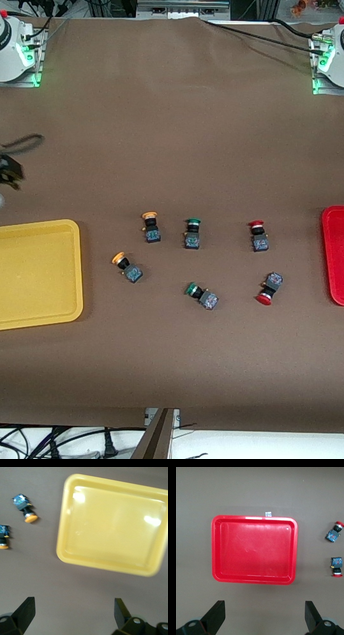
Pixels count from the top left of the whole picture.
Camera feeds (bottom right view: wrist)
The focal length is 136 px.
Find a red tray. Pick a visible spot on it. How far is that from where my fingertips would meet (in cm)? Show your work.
Where the fingertips would meet: at (265, 603), depth ≈ 16.4 cm
Red tray: at (253, 549), depth ≈ 55.8 cm
Ahead = object depth - fingertip depth = 55.8 - 16.4 = 39.4 cm
Right of the fingertips ≈ -7.4 cm
Down from the fingertips ≈ -7.5 cm
Distance = √(ahead² + right² + down²) = √(39.4² + (-7.4)² + (-7.5)²) = 40.8 cm
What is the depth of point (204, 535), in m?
0.559
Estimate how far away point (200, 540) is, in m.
0.563
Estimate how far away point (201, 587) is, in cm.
59.7
